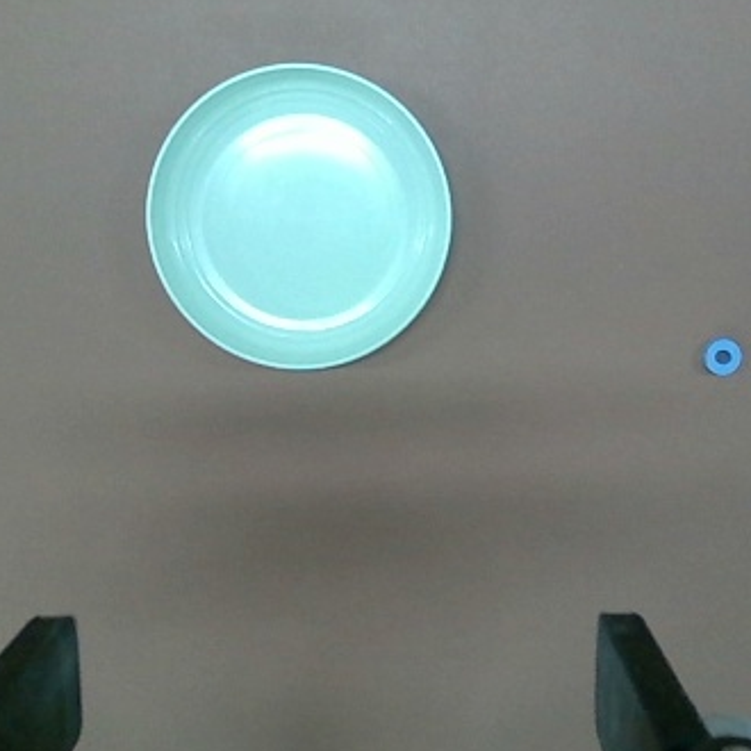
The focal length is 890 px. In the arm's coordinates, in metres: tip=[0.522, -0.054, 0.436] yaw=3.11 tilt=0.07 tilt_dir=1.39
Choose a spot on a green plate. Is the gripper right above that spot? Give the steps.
Green plate: pixel (301, 190)
Going straight down, the gripper lands at: (387, 295)
Offset right in the image ≈ -0.056 m
Offset up in the image ≈ 0.071 m
Image right, in the arm's axes = (cos(yaw), sin(yaw)) = (cos(3.11), sin(3.11)) = (-1.000, 0.032)
Image up, in the arm's axes = (-sin(yaw), cos(yaw)) = (-0.032, -1.000)
Move = offset right * image right + offset up * image up = -0.056 * (-1.000, 0.032) + 0.071 * (-0.032, -1.000) = (0.054, -0.073) m
New position = tip + move = (0.522, -0.054) + (0.054, -0.073) = (0.576, -0.127) m
Distance to move = sqrt(0.054^2 + (-0.073)^2) = 0.091 m
Lined up (within 0.02 m)? 0.091 >= 0.02, so no
